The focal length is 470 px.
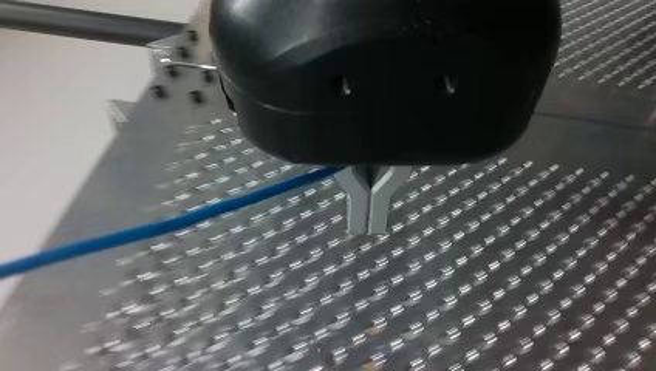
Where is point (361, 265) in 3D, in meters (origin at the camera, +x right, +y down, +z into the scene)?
(0.017, 0.039, 0.279)

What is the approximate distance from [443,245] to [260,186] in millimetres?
125

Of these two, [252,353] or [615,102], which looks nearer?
[252,353]

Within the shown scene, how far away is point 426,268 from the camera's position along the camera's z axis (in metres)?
0.282

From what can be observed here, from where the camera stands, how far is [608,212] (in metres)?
0.331

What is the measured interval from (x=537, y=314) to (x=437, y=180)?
113 millimetres

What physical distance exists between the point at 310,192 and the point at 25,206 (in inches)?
6.92

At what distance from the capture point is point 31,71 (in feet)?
1.338

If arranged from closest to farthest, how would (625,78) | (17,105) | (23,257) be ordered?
(23,257)
(17,105)
(625,78)

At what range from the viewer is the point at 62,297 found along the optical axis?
246mm

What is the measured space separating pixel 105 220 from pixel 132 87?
170 mm

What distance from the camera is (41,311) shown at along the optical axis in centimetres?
23.9

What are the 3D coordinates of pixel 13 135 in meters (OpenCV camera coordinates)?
(-0.228, -0.046, 0.335)

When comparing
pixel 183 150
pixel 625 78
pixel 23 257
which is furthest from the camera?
pixel 625 78

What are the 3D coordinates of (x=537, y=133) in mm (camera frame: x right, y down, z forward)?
(167, -54, 386)

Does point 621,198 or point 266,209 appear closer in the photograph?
point 266,209

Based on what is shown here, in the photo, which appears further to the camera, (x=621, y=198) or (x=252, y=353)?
(x=621, y=198)

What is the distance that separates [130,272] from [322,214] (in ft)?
0.386

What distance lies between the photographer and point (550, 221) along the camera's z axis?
319 mm

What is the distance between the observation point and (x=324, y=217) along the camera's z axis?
302 millimetres

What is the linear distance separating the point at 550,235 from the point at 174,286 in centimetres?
23.7

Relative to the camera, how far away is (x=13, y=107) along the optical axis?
360 millimetres

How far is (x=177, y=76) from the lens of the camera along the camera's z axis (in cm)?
39.0
